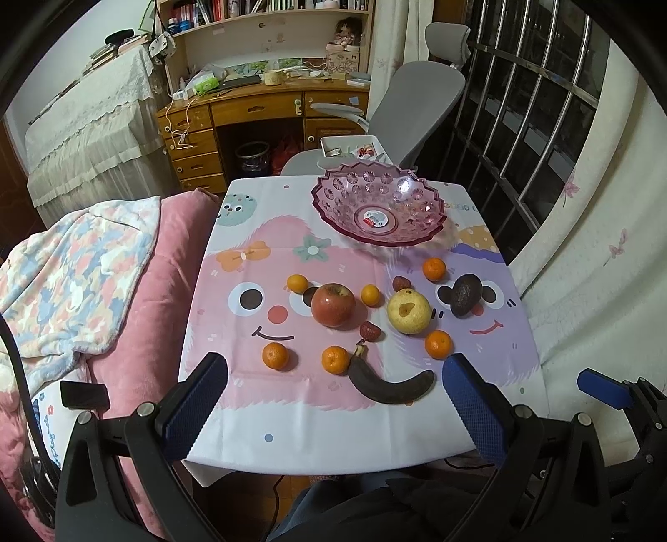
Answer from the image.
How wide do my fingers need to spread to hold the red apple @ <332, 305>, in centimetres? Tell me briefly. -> In reality, the red apple @ <332, 305> is 6.4 cm wide.
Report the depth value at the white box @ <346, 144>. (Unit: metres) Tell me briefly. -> Measured from the camera, the white box @ <346, 144> is 0.996 m away.
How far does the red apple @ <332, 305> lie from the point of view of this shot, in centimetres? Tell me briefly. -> The camera is separated from the red apple @ <332, 305> by 36.8 cm.
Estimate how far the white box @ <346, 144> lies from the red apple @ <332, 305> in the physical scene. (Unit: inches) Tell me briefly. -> A string stretched from the red apple @ <332, 305> to the white box @ <346, 144> would measure 35.2 in.
